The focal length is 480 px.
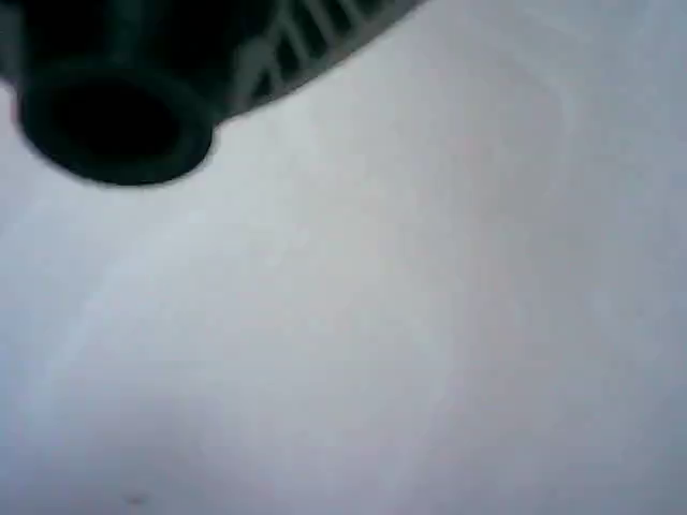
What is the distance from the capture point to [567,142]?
0.560ft

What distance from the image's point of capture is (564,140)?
6.71 inches

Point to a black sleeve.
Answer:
[108,123]

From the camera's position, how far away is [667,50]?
156 mm
